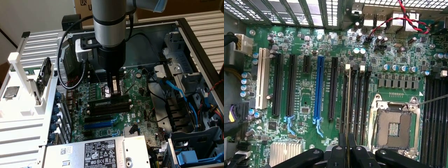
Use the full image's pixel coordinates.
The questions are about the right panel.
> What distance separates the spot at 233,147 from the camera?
7.8 in
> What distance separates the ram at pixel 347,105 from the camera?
8.0 in
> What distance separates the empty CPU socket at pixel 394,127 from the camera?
8.1 in
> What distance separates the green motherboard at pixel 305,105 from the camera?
8.1 in
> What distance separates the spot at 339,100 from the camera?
8.2 in
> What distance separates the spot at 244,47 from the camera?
7.4 in
